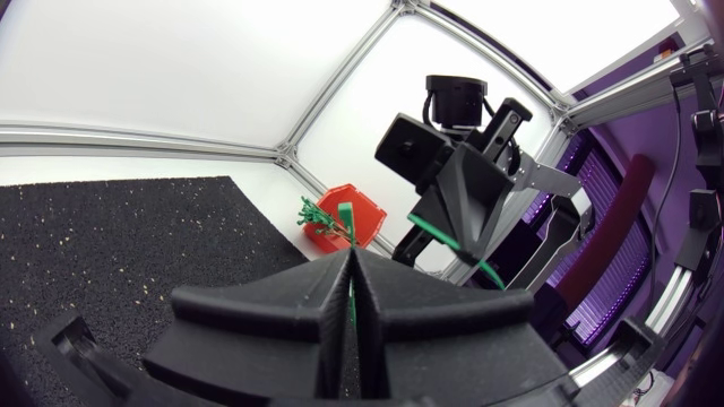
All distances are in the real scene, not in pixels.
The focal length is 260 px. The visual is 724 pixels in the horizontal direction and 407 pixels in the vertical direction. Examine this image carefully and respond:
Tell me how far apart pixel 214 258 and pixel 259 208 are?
0.767ft

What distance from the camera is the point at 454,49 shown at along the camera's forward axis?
0.747 m

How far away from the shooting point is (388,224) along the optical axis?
84.1cm

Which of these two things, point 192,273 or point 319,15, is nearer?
point 192,273

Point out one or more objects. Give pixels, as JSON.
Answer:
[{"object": "green cable tie", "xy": [347, 218]}]

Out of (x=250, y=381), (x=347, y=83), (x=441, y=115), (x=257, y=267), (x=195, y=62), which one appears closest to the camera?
(x=250, y=381)

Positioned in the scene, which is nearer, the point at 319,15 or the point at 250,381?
the point at 250,381

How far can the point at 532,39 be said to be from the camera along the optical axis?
1.646 ft

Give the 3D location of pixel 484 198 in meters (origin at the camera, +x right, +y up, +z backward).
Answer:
(0.088, -0.009, -0.154)

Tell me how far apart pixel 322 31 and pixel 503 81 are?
60.8 centimetres

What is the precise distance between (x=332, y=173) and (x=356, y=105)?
250mm

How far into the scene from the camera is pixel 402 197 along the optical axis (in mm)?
824

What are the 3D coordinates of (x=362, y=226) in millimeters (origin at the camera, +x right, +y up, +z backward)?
(33, -121, -729)

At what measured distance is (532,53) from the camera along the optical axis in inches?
21.82

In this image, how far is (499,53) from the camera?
67.5cm

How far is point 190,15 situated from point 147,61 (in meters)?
0.111

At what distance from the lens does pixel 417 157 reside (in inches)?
8.03

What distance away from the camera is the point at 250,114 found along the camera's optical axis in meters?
0.661
